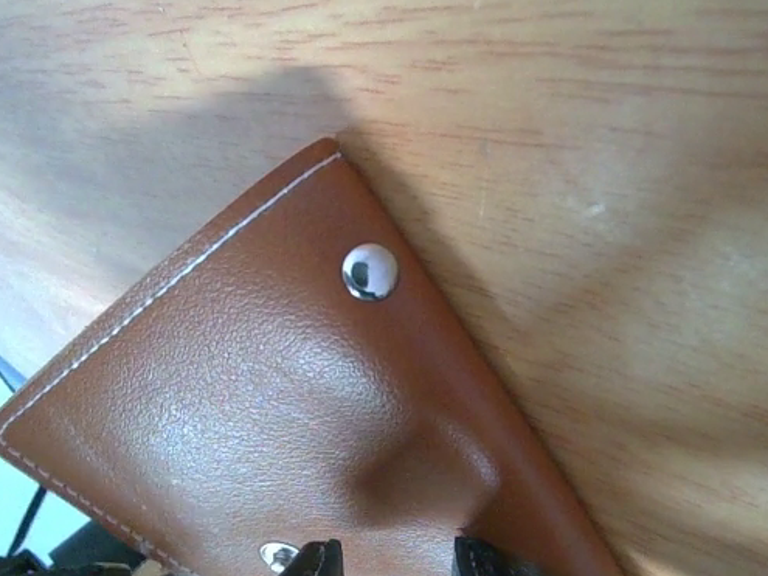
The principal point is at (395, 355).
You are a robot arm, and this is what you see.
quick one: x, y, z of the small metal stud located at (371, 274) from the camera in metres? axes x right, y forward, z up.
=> (-0.003, 0.072, 0.010)
